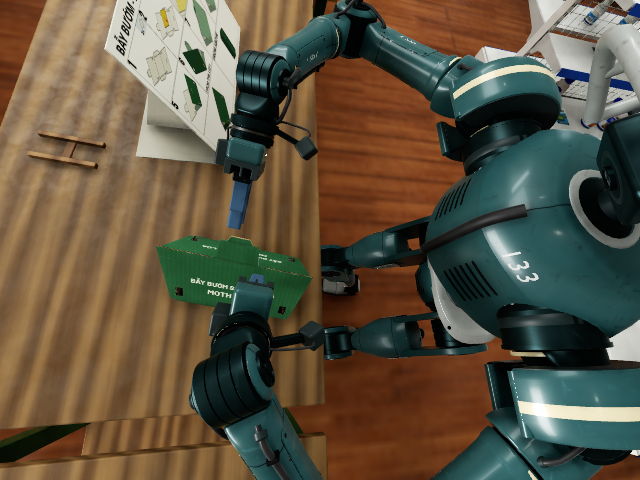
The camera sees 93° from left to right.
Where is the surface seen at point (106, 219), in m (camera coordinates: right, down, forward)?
(-0.416, -0.040, 0.594)

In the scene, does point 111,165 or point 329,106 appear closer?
point 111,165

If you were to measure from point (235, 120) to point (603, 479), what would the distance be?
92.75 inches

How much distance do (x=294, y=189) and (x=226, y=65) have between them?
0.338 metres

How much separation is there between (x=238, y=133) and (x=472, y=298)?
16.14 inches

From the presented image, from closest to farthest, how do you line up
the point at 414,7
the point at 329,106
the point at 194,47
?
the point at 194,47
the point at 329,106
the point at 414,7

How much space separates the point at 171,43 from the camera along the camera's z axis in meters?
0.542

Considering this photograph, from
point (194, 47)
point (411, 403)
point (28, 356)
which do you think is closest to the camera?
point (28, 356)

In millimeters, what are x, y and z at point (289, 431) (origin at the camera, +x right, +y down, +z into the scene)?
(-31, 192, 306)

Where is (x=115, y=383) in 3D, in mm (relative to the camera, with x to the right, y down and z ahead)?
(-345, 242, 514)

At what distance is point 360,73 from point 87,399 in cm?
219.6

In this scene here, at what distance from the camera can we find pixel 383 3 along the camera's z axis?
7.753ft

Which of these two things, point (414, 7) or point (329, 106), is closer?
point (329, 106)

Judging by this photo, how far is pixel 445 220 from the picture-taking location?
0.465 metres

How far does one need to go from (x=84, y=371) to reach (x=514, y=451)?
25.02 inches

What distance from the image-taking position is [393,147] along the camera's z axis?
75.86 inches

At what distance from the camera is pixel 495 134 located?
1.468 ft

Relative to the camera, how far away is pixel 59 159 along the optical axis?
59.9 centimetres

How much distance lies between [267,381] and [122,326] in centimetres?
40.4

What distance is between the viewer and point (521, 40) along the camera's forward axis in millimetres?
2622

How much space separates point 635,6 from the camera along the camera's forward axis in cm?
136.5

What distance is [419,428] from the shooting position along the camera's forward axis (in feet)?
4.668

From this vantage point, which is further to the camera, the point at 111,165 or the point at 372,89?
the point at 372,89
